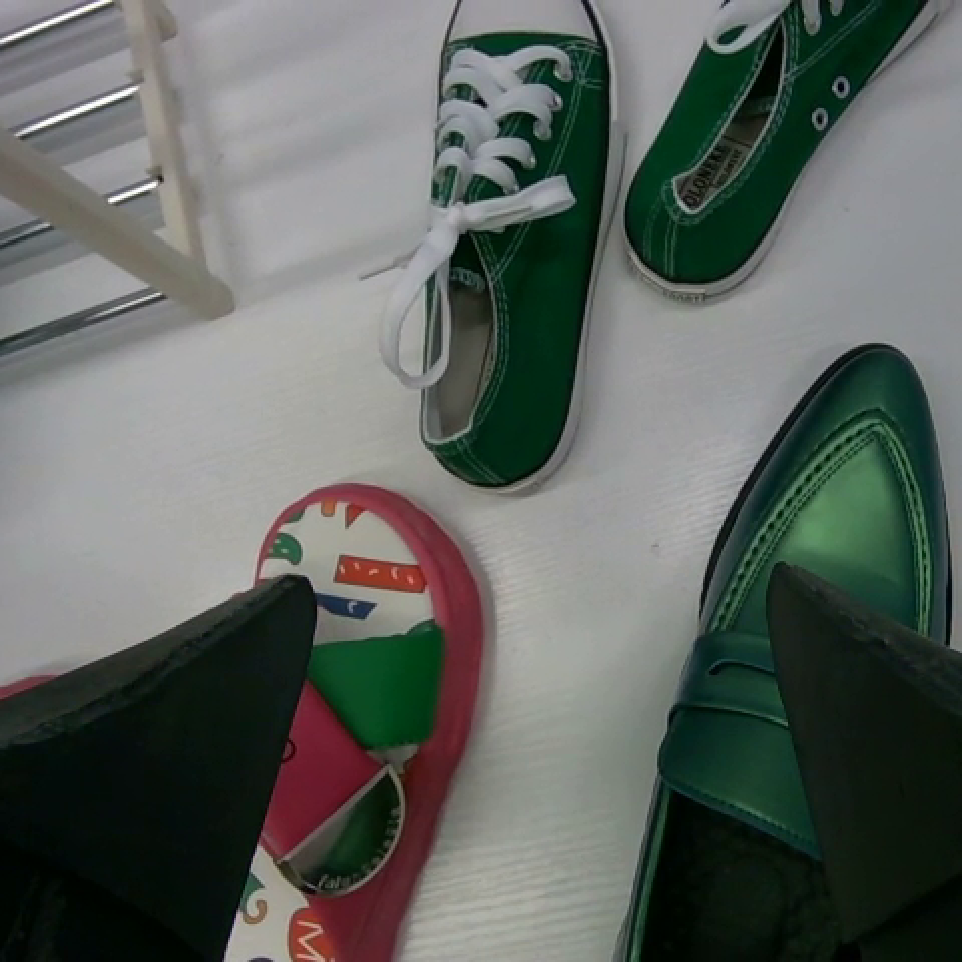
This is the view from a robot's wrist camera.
Held up as a printed transparency and seen from its printed side, which side of the flip-flop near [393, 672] would the green sneaker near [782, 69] be on, left or right?
right
To shift a zoomed-in viewing window from the flip-flop over to the dark teal slip-on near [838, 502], would the window move left or right?
right
Which side edge, right or left, could the dark teal slip-on reach only after the longer sideways trip?
left
If the gripper needs to retreat from the green sneaker, does it go right or left from the camera's viewpoint?
left
